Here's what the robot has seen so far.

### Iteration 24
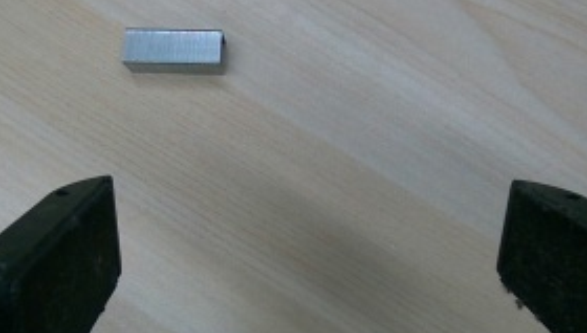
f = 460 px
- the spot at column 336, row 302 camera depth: 15.1 centimetres
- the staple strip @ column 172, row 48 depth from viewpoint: 15.2 centimetres

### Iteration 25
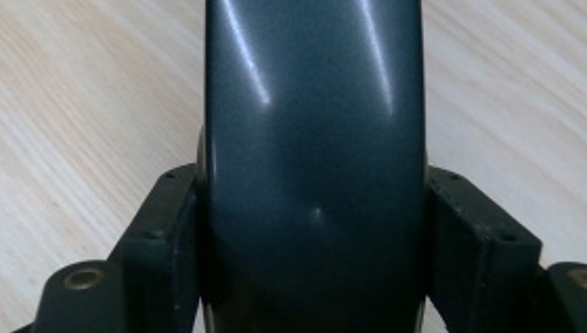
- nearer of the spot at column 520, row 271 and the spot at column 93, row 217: the spot at column 520, row 271

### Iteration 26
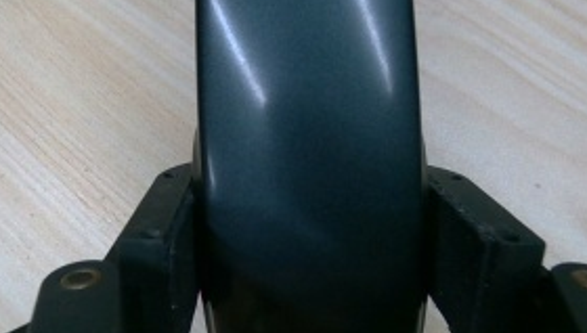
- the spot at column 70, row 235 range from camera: 13.9 centimetres
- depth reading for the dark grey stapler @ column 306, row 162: 8.2 centimetres
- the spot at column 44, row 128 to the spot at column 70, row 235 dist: 3.7 centimetres

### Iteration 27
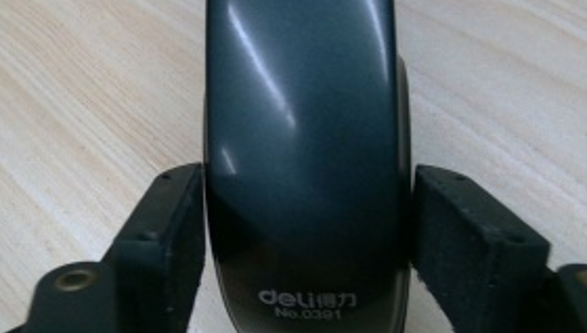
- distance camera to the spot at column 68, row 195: 16.1 centimetres
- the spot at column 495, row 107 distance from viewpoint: 15.1 centimetres
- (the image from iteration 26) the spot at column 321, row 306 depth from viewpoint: 8.4 centimetres

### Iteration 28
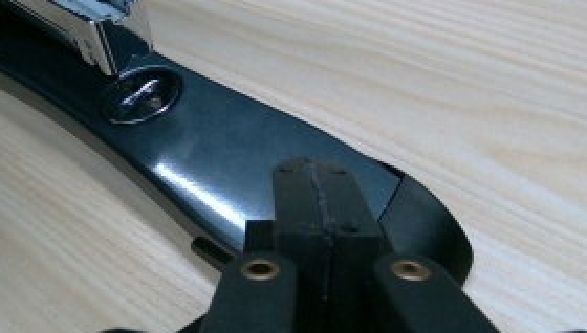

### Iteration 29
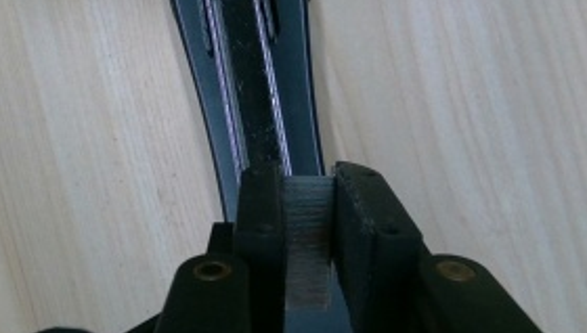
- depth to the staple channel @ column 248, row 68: 14.1 centimetres
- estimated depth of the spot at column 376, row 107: 18.0 centimetres
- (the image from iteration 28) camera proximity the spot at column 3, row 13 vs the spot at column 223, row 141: the spot at column 223, row 141
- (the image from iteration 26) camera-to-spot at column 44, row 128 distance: 14.6 centimetres
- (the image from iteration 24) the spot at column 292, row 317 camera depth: 15.0 centimetres
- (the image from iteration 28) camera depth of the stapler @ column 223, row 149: 12.9 centimetres
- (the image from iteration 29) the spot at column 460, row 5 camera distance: 17.9 centimetres
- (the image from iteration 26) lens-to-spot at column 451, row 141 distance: 14.8 centimetres
